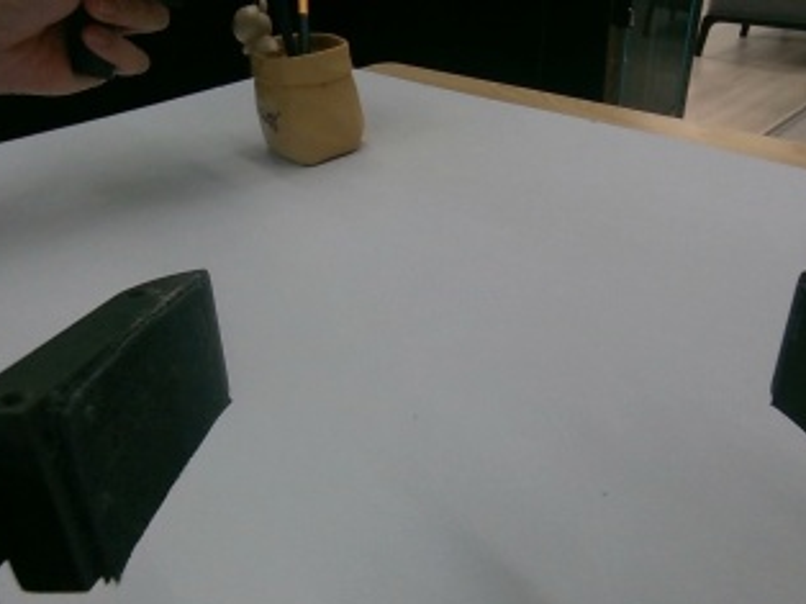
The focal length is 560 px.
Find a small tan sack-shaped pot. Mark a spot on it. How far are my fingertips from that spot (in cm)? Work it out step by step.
Where the fingertips would meet: at (512, 340), depth: about 11.2 cm
Small tan sack-shaped pot: at (304, 86), depth: about 38.0 cm
Ahead = object depth - fingertip depth = 38.0 - 11.2 = 26.8 cm
Right of the fingertips: about -12.1 cm
Down from the fingertips: about -15.8 cm
Distance = sqrt(ahead^2 + right^2 + down^2) = sqrt(26.8^2 + (-12.1)^2 + (-15.8)^2) = 33.4 cm
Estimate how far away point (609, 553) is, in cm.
16.3
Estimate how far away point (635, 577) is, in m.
0.157
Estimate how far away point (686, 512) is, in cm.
17.1
